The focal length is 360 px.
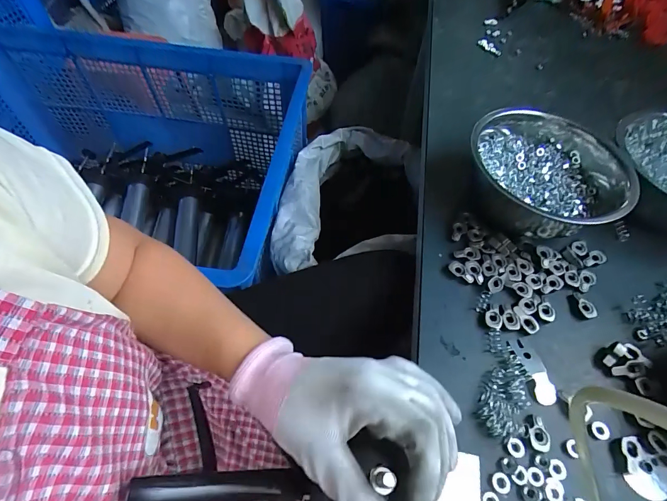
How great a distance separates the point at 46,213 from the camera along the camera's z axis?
0.724ft

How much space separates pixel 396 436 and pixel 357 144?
0.659 m

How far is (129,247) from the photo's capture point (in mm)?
318

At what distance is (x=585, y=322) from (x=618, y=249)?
0.122 meters

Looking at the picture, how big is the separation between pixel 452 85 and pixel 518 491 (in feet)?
1.757

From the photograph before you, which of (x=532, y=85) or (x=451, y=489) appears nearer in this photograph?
(x=451, y=489)

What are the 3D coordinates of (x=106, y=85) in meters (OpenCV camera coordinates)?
(-0.557, -0.404, 0.872)

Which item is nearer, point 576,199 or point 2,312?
point 2,312

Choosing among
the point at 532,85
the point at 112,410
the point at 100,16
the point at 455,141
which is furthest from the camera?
the point at 100,16

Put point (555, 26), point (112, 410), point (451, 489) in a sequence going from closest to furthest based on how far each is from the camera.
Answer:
point (112, 410) < point (451, 489) < point (555, 26)

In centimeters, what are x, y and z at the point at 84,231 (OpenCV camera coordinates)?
(-17.7, -1.4, 25.3)

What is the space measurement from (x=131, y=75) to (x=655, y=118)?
101.4 centimetres

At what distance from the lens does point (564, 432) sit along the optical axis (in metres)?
0.314

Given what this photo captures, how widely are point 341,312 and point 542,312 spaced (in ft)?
0.750

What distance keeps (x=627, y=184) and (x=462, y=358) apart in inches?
9.63

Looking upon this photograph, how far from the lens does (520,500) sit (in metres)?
0.285

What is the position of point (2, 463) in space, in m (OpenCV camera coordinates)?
(-0.144, 0.092, 0.155)

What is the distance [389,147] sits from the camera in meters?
0.737

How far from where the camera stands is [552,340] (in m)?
0.359

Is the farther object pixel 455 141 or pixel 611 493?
pixel 455 141

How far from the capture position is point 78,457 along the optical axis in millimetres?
187

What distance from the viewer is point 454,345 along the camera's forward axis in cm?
35.3

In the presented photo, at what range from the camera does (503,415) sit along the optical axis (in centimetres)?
31.3
